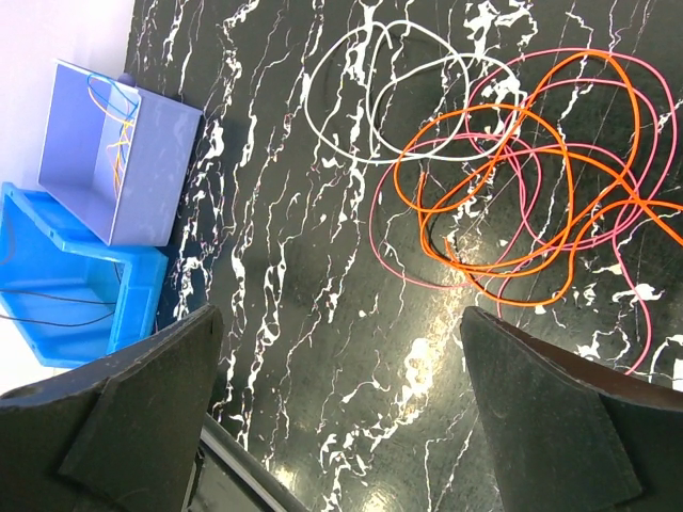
> Assuming the gripper does not move, does the bright blue bin seen at [56, 239] need to slide leftward to line up with it? (yes/no)
no
> Which sideways move, left or right, lines the gripper up with the lilac plastic bin seen at [136, 216]?
left
> Is 16 cm of forward travel enough to carry the fingertips beyond the point where they line up with the lilac plastic bin seen at [136, 216]? (yes/no)
no
